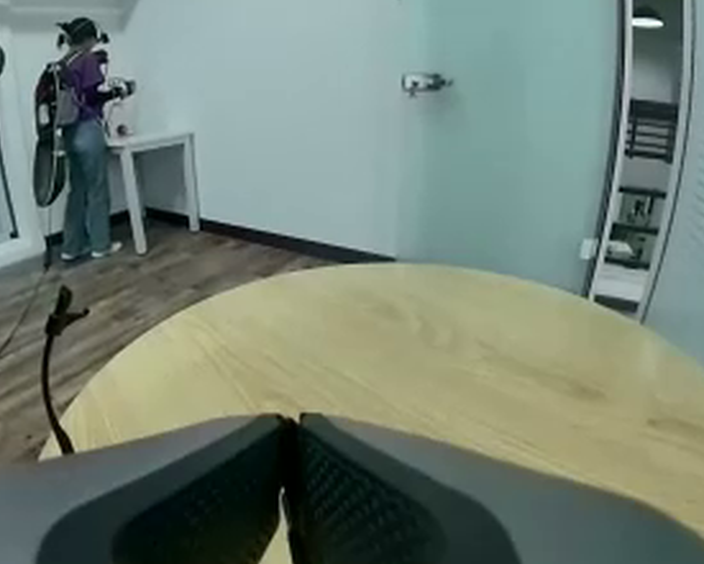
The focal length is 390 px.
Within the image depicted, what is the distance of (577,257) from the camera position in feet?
5.205

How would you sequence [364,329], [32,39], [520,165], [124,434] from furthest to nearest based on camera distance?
[32,39], [520,165], [364,329], [124,434]

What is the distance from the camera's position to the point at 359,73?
168.4 cm

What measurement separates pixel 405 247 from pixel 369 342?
158.0 centimetres

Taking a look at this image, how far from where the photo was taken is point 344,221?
2078mm

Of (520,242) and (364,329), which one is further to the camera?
(520,242)

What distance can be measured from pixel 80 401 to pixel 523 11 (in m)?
1.756

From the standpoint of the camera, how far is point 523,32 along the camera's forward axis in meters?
1.288

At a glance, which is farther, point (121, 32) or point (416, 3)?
point (121, 32)

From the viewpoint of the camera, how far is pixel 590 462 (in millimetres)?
262

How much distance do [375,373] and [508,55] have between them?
1523 mm

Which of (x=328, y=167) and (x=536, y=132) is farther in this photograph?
(x=328, y=167)

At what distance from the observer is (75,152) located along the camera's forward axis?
1.829m

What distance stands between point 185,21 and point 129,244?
1573 millimetres

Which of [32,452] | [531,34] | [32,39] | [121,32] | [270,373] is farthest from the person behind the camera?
[121,32]

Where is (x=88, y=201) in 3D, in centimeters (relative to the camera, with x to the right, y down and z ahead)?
(-162.3, -46.9, 200.9)

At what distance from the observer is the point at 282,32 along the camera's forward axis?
5.761 feet

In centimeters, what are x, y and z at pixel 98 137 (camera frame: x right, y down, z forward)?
(-149.4, -83.8, 187.7)

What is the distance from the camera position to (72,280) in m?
1.904

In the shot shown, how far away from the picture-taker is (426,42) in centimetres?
146.6

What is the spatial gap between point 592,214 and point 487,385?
1.481 metres

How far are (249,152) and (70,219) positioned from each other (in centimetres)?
125.7

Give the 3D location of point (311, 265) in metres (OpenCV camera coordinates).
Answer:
(-0.231, -0.093, 2.187)
